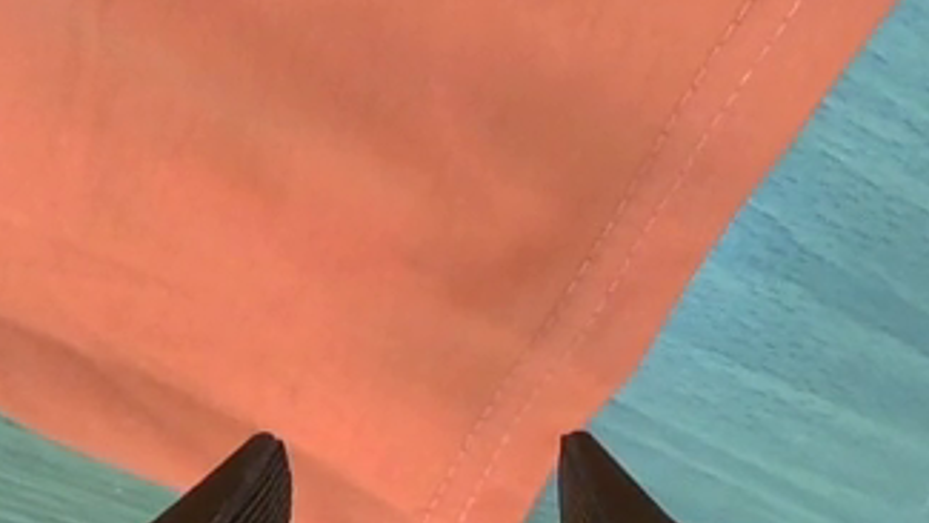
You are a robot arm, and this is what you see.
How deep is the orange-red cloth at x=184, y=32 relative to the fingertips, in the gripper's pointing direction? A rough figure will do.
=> around 6 cm
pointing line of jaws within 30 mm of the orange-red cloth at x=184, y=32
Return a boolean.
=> false
